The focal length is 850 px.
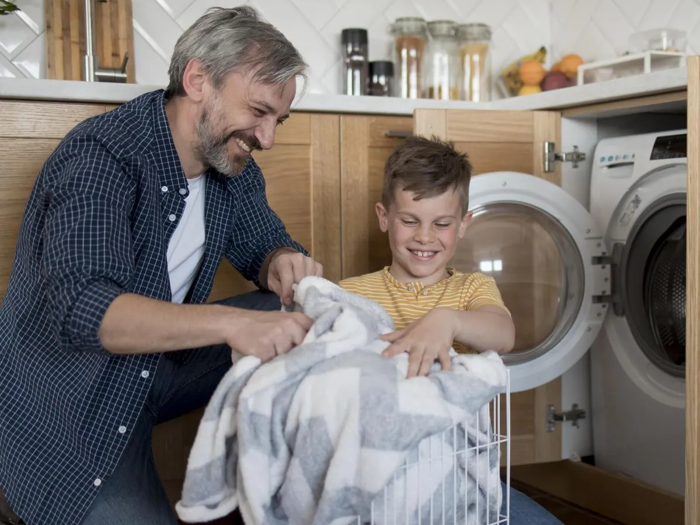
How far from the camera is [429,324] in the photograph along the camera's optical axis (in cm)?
110

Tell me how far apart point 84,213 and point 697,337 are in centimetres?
103

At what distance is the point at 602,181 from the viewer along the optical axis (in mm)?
2159

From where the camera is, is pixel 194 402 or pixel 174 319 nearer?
pixel 174 319

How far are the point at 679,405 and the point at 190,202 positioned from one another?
4.02 ft

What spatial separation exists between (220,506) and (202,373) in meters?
0.60

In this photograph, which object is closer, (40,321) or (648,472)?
(40,321)

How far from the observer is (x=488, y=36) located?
271 centimetres

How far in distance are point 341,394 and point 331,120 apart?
1250 mm

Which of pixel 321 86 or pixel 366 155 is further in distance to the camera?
pixel 321 86

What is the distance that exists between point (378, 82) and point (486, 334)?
4.71 feet

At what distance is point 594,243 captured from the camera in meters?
2.06

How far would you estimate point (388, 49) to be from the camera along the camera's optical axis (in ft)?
8.91

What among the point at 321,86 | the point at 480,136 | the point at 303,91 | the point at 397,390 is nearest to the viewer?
the point at 397,390

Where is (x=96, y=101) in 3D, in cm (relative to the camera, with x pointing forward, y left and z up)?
(188, 56, 35)

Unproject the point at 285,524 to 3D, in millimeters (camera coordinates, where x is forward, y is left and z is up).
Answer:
(956, 72, -295)

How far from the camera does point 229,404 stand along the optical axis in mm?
977

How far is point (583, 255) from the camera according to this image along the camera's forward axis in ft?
6.70

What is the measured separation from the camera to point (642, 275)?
207 centimetres

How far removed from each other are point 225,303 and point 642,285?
1.04 meters

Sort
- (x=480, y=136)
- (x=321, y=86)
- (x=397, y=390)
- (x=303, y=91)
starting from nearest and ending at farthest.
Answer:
(x=397, y=390) < (x=303, y=91) < (x=480, y=136) < (x=321, y=86)

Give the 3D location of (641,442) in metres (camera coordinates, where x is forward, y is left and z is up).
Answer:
(2.10, -0.72, -0.45)

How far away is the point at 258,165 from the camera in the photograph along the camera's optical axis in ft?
6.53
